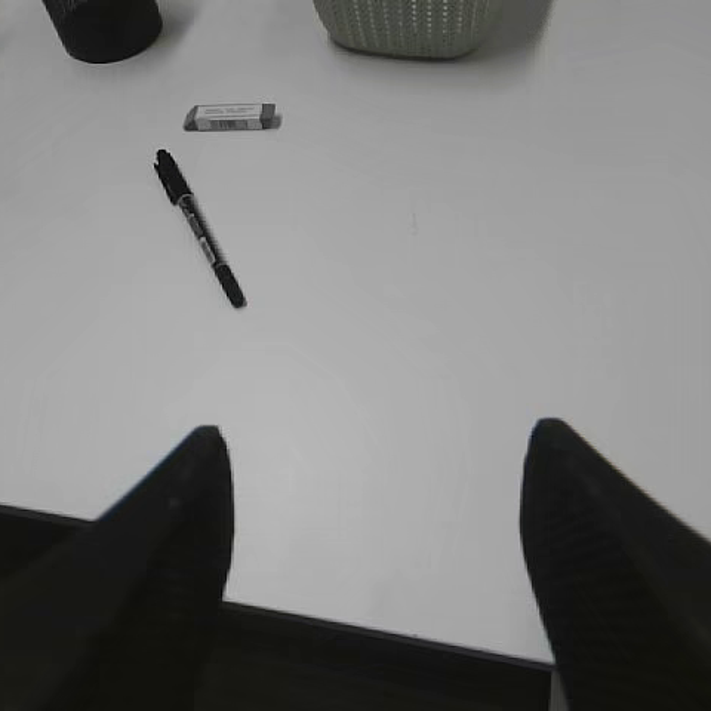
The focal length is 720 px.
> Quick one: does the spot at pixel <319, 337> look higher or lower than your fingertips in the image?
higher
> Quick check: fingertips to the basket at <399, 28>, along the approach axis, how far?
44.1 cm
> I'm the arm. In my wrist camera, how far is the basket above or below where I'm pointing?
up 5.3 cm
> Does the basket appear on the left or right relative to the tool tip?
right
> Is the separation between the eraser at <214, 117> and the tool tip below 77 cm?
yes
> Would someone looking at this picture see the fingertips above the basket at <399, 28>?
no
